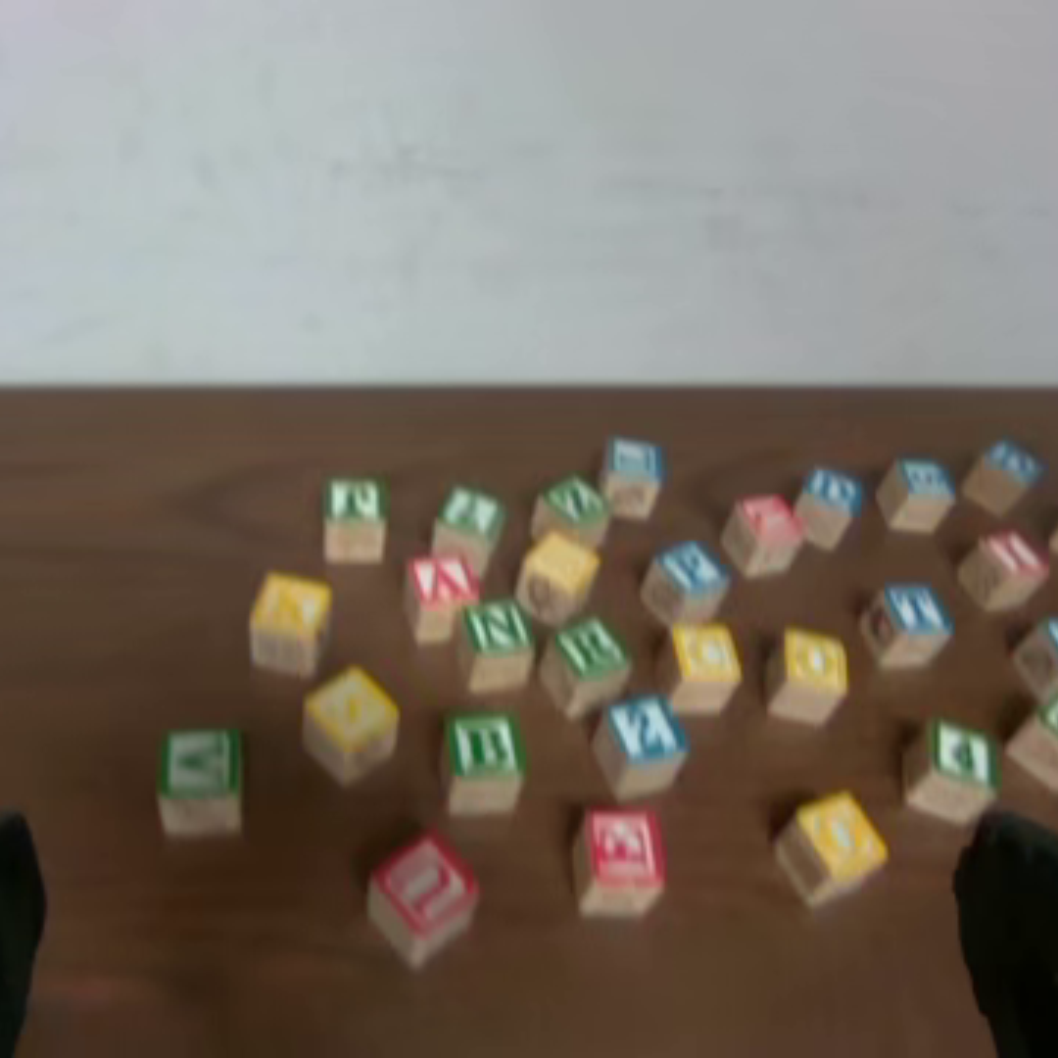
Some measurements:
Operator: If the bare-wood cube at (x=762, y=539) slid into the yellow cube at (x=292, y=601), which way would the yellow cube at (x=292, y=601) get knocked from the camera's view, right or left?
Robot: left
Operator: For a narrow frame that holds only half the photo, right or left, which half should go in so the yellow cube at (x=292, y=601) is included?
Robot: left
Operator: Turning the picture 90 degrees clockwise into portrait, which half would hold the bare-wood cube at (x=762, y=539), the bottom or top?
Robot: bottom
